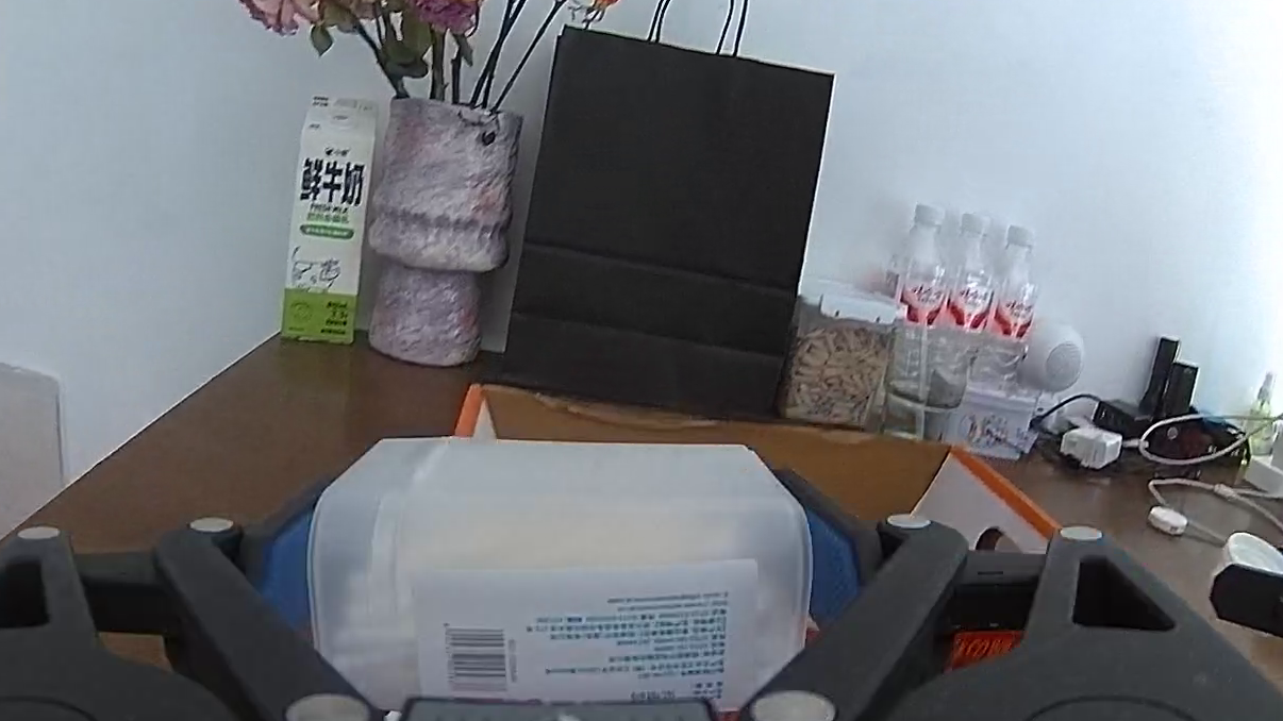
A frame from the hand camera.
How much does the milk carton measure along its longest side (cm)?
The longest side of the milk carton is approximately 23.3 cm.
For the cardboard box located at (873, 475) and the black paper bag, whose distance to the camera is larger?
Between the cardboard box located at (873, 475) and the black paper bag, the greater distance from the camera belongs to the black paper bag.
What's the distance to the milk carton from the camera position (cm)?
The z-distance from the camera to the milk carton is 71.3 cm.
